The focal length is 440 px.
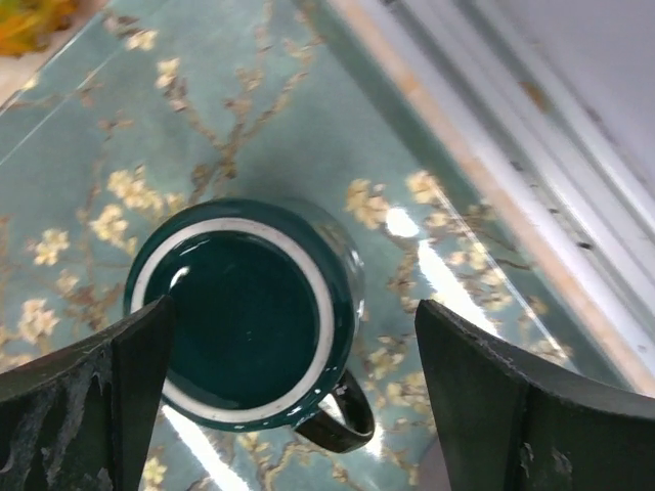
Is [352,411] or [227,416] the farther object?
[352,411]

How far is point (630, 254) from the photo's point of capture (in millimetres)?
242

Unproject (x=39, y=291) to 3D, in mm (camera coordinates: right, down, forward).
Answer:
(-165, 26, 244)

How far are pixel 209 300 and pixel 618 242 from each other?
217 millimetres

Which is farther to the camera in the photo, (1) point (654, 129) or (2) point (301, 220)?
(1) point (654, 129)

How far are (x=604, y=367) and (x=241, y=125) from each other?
21.2 cm

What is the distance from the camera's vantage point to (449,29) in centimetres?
24.1

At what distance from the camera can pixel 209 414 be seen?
150 millimetres

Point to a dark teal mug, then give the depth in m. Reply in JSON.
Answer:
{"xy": [247, 307], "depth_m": 0.148}

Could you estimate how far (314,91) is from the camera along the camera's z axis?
0.222 m

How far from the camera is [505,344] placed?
0.105 m

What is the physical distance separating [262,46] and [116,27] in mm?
77

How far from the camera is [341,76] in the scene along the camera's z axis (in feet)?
0.723

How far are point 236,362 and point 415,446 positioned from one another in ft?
0.425

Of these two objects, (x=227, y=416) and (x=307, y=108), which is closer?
(x=227, y=416)

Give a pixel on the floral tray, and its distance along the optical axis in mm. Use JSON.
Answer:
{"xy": [27, 205], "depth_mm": 241}

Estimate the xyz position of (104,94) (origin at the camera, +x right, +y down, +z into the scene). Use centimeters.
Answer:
(-12.0, -8.1, 23.1)

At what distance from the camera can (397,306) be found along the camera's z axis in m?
0.227

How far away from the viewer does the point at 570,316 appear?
8.24 inches
